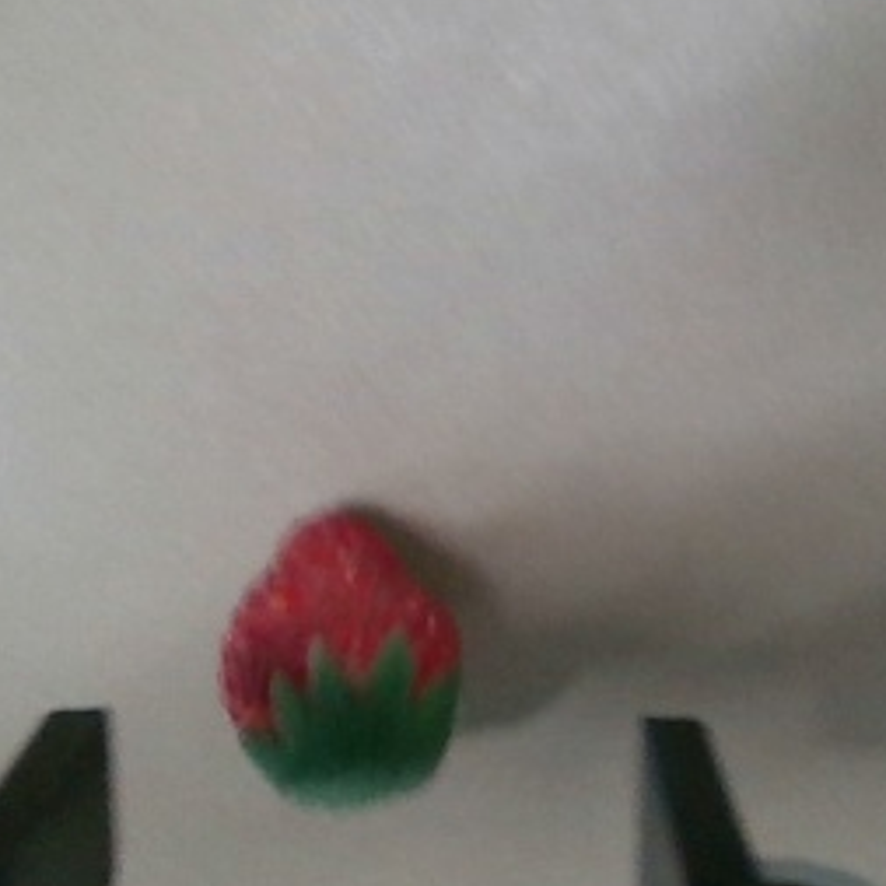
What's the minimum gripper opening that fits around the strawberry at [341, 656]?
32 millimetres
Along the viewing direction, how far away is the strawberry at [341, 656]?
182 millimetres
